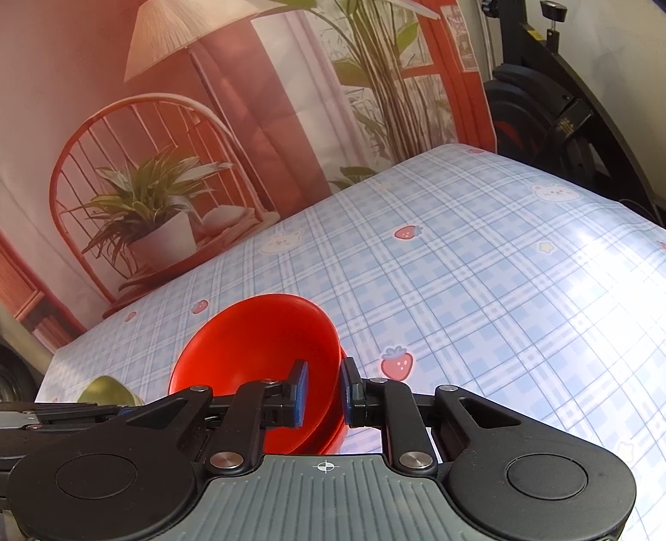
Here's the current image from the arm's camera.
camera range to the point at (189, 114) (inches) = 18.0
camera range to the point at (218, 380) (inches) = 7.4
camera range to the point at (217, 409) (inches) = 3.3
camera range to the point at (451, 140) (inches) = 23.2
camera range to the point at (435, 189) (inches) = 15.3
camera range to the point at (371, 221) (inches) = 15.3
